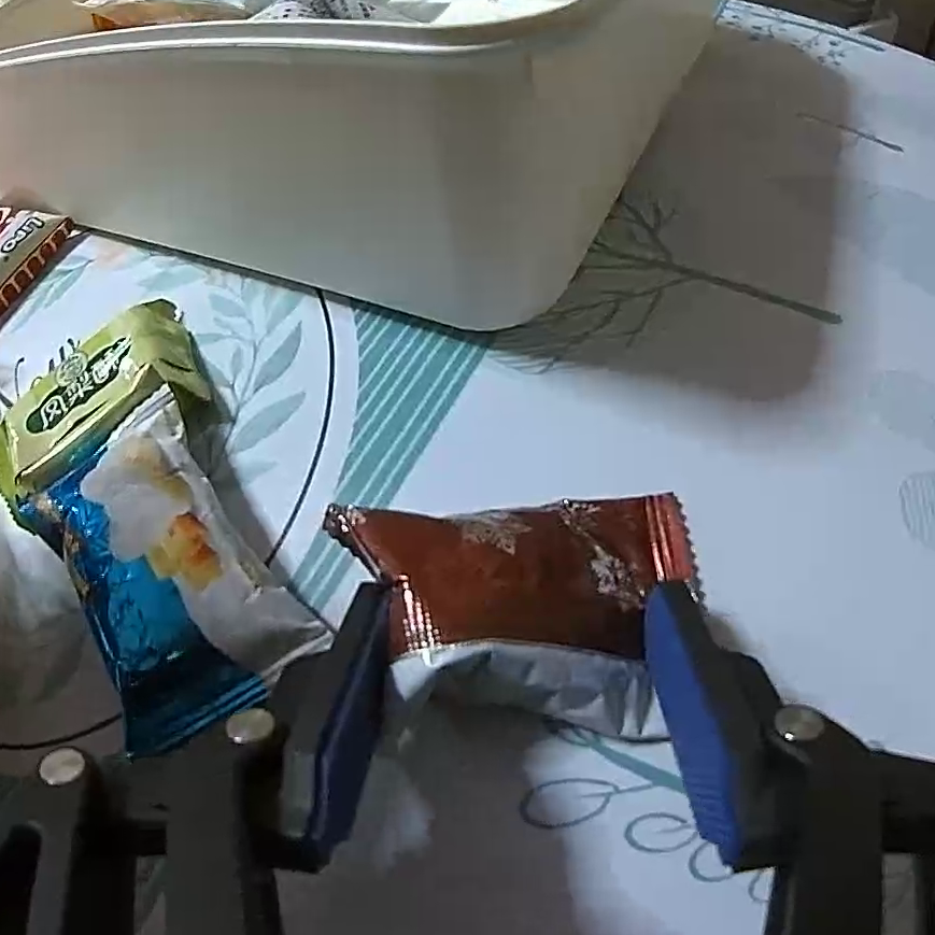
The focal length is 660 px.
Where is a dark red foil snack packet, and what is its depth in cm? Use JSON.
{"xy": [515, 607], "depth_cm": 10.9}
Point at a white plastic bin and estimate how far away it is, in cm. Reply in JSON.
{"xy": [431, 170], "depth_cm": 11.8}
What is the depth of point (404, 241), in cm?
14.1
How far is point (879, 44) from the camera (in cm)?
27.8
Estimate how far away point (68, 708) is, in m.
0.114
